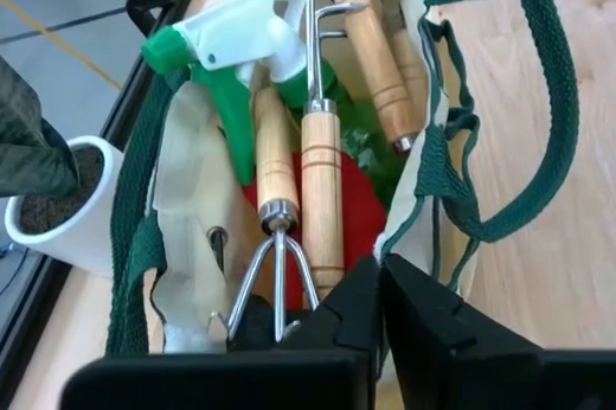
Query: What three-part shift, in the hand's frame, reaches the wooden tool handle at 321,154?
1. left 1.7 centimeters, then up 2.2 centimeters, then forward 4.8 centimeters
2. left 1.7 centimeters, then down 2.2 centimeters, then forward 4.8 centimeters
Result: 1
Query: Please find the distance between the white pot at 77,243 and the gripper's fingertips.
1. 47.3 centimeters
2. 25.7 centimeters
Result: 2
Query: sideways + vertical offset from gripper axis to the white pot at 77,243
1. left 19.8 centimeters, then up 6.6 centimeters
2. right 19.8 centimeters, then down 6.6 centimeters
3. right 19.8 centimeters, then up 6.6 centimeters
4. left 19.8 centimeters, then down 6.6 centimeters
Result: 4
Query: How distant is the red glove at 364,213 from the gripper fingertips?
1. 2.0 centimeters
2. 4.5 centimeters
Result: 2
